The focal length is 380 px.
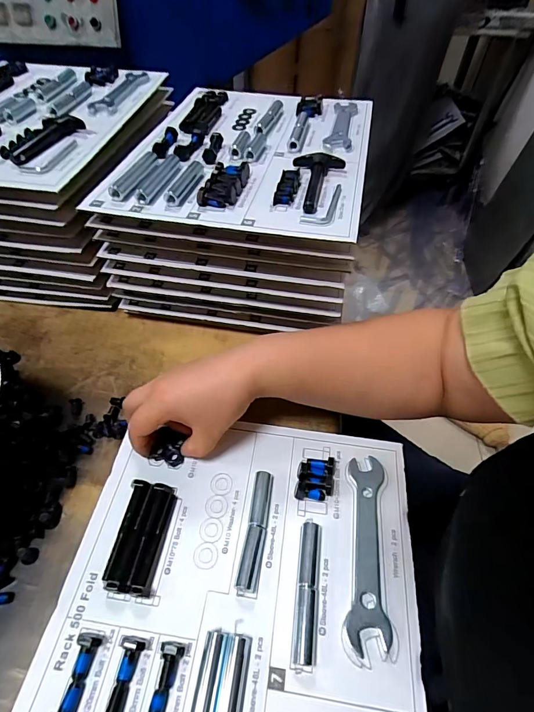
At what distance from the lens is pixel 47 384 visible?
0.430 meters

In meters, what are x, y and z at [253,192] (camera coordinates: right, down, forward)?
(-0.015, -0.175, 0.410)

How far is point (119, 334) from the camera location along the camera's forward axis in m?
0.486

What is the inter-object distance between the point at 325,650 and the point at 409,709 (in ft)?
0.209

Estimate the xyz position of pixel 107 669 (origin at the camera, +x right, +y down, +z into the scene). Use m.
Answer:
(-0.115, 0.224, 0.273)

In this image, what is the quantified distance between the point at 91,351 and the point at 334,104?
1.600 feet

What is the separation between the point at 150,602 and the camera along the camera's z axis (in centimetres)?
30.0

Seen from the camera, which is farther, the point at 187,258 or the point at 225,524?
the point at 187,258

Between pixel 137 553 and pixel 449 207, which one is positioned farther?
pixel 449 207

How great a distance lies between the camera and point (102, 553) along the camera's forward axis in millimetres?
321

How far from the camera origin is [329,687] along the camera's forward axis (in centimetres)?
27.1

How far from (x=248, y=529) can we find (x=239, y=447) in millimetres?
84

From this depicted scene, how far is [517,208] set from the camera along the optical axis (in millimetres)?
1552

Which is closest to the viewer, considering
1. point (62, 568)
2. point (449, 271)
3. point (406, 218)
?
point (62, 568)

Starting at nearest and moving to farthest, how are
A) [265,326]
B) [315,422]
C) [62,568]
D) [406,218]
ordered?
[62,568] → [315,422] → [265,326] → [406,218]

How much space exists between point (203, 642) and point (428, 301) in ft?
5.175

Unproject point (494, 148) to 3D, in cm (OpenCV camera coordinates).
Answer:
(103.4, -94.0, 173.2)

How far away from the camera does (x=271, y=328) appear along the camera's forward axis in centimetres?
47.2

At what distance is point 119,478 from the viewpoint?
361mm

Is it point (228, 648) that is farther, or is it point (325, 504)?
point (325, 504)

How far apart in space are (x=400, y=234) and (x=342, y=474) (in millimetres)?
1856

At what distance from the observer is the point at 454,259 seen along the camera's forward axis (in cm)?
175.1

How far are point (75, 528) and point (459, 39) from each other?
6.988ft
